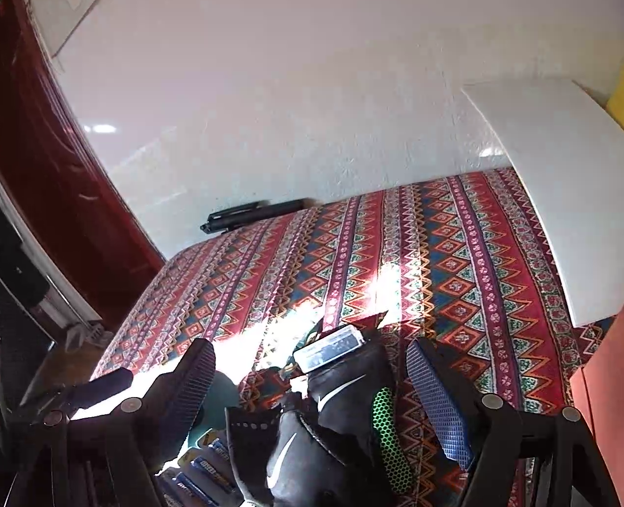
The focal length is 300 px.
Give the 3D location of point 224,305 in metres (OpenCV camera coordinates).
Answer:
(-0.157, 0.093, 0.521)

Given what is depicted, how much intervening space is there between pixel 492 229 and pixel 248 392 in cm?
41.9

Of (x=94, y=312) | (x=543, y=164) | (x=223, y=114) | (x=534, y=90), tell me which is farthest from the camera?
(x=94, y=312)

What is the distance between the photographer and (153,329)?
0.558 metres

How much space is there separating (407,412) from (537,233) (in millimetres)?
319

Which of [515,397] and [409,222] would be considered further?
[409,222]

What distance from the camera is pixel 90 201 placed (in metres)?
1.362

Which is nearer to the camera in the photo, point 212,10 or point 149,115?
point 212,10

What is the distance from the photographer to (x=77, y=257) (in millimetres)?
1545

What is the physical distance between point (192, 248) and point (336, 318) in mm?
565

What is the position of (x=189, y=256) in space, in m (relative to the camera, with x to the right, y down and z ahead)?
(-0.332, 0.008, 0.771)

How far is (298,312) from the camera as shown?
1.416ft

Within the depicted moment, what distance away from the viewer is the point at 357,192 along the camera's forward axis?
74.2 centimetres

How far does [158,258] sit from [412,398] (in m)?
1.070

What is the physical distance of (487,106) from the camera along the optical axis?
0.440 metres

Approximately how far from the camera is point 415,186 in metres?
0.589

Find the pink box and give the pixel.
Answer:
[613,420]

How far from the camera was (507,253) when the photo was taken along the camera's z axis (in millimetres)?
355
